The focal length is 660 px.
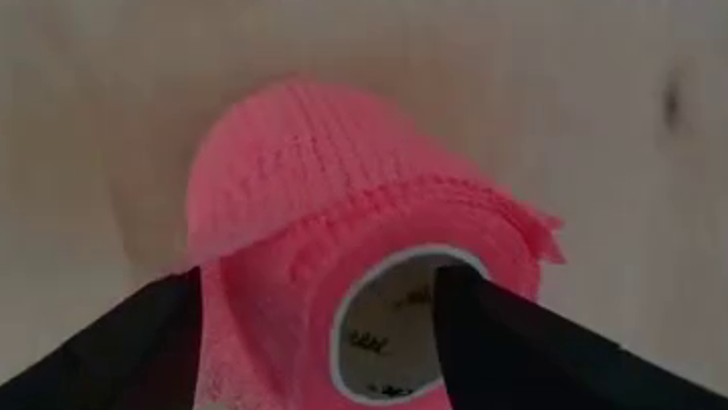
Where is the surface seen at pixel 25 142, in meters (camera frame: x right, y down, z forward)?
(-0.073, -0.013, 0.131)

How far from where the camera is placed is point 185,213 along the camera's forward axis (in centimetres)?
14.5

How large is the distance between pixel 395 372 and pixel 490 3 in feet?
0.283

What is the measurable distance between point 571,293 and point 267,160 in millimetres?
97

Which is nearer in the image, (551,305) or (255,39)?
(255,39)

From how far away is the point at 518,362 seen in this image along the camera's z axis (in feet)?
0.270

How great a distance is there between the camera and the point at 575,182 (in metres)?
0.171

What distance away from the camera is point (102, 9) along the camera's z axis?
0.128 metres

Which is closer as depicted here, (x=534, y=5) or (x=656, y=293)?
(x=534, y=5)

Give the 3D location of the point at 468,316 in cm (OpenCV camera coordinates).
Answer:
(1.4, 1.5, 9.4)

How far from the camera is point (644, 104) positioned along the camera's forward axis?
0.170 metres

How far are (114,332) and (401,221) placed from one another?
46 mm

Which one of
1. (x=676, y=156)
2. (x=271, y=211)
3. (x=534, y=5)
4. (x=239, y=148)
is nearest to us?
(x=271, y=211)

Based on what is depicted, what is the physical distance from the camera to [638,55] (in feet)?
0.544

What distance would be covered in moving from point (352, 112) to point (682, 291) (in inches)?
4.33

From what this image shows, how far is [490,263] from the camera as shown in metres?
0.113

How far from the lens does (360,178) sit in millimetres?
109

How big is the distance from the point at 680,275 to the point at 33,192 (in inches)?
6.47

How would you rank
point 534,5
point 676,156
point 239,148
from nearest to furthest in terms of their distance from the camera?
point 239,148, point 534,5, point 676,156

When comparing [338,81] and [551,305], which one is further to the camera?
[551,305]

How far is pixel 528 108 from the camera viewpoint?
0.162m

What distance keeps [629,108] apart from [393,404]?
0.099 m

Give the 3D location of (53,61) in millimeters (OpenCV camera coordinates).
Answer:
(-65, -30, 128)
